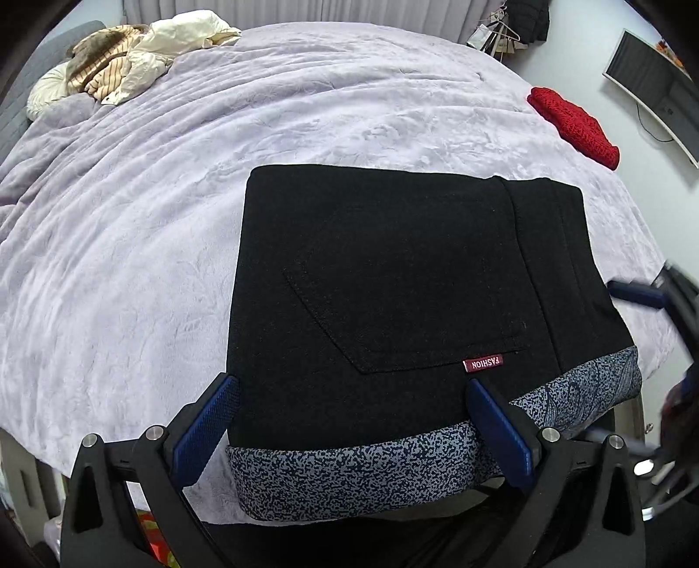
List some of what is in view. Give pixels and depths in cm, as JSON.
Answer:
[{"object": "speckled grey waistband", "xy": [350, 472], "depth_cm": 8.9}, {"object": "pants", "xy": [393, 280], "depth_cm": 12.8}, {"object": "bed", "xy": [131, 245], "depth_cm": 16.8}]

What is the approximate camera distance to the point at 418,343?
0.385ft

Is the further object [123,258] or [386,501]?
[123,258]

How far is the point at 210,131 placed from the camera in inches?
9.66

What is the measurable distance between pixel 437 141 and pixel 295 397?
0.996ft

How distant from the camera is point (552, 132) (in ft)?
1.17

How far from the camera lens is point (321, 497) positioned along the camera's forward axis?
8.5 centimetres

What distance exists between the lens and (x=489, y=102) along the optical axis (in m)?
0.36

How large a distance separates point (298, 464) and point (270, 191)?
0.482 feet

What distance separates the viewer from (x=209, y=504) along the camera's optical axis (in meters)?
0.10

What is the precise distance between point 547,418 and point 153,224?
0.31 meters

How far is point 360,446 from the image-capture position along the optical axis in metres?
0.09

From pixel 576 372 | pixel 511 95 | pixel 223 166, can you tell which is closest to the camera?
pixel 576 372

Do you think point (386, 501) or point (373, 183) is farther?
point (373, 183)

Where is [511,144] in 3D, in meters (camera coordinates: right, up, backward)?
(0.243, 0.228, -0.307)

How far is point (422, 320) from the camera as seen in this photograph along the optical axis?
0.12 meters

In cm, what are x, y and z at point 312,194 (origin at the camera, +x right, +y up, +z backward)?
(-2.2, 5.9, -14.8)

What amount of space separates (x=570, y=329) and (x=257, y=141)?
0.32 meters
